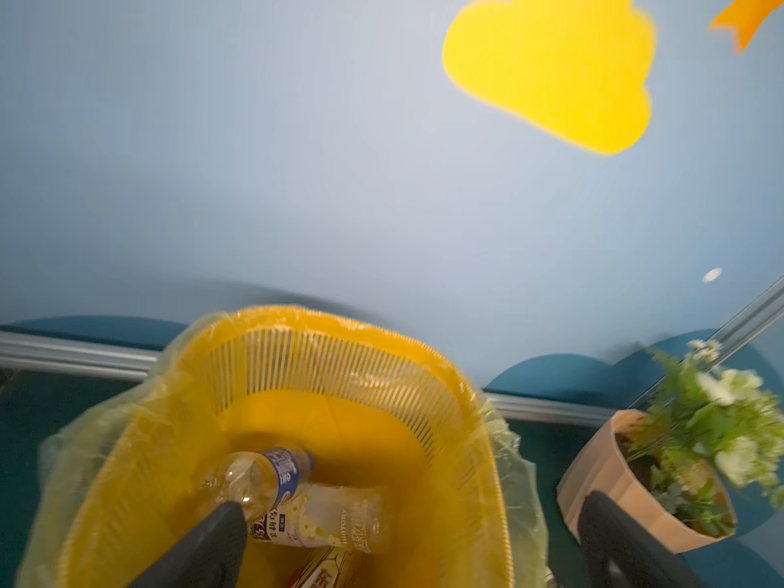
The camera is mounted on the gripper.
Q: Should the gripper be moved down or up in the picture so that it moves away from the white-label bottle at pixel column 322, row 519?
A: Up
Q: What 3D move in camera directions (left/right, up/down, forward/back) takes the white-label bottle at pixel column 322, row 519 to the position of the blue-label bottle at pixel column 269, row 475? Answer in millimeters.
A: 40mm to the left, 52mm up, 29mm back
